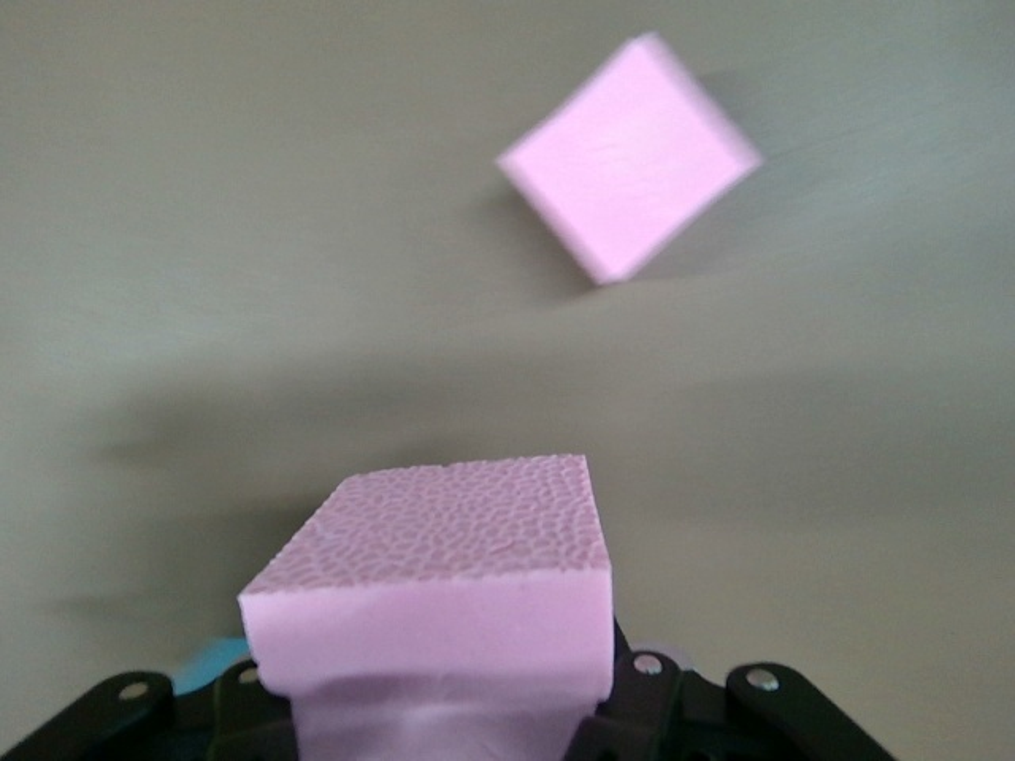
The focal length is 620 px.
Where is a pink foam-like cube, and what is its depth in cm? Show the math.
Location: (639, 151)
Opposite edges: (573, 97), (684, 225)
Apparent span = sqrt((684 - 573)^2 + (225 - 97)^2) = 169 px
Actual span ≈ 6.1 cm
Depth = focal length * actual span / apparent span = 620 * 6.1 / 169 = 22.4 cm
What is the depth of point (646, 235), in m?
0.220
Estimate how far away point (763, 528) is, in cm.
28.8
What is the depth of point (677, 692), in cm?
10.6
